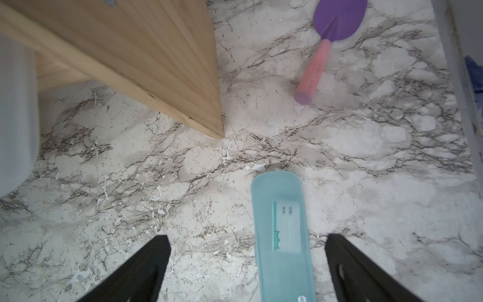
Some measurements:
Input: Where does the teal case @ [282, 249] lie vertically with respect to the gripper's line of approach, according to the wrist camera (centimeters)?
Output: down by 13.5 centimetres
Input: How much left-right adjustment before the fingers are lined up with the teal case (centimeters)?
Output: right by 5.5 centimetres
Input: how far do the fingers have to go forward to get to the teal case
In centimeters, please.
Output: around 9.3 centimetres
